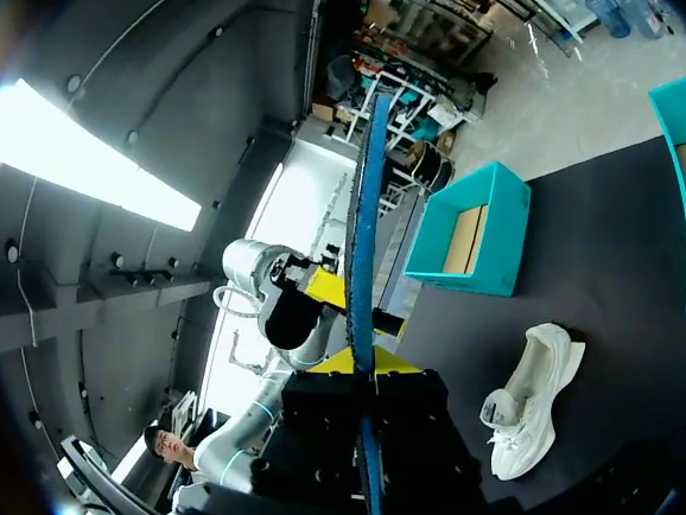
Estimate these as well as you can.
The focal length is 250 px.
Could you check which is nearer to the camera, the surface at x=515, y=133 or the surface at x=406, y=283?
surface at x=406, y=283

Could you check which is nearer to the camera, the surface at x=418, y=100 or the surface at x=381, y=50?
surface at x=381, y=50

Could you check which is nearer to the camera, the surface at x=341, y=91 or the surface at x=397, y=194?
surface at x=341, y=91

